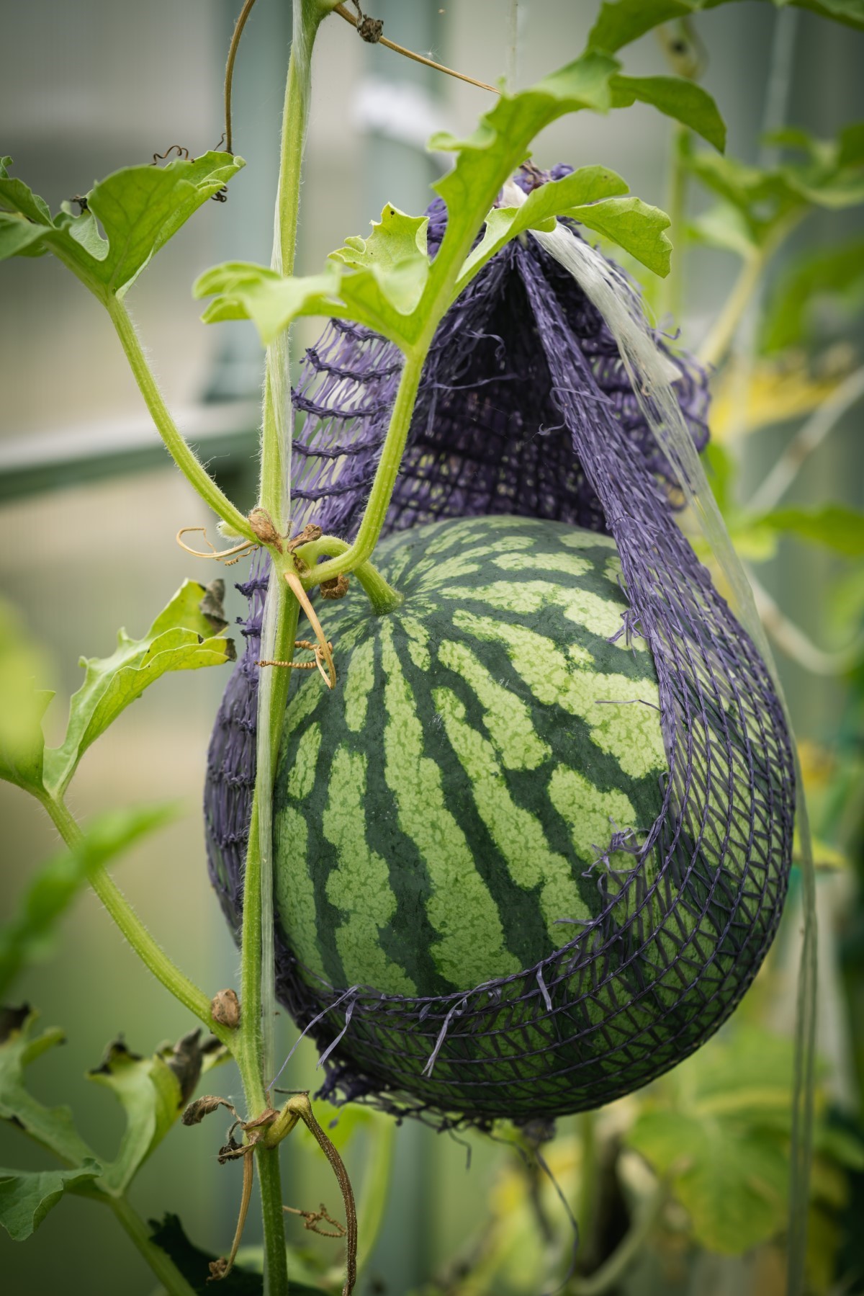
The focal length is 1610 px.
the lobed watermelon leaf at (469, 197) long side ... 16.4 centimetres
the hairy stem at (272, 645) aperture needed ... 0.9 centimetres
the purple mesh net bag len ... 32.9 centimetres
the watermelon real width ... 16.3 centimetres
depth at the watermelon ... 51.6 centimetres
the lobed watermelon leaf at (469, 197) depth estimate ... 48.1 centimetres
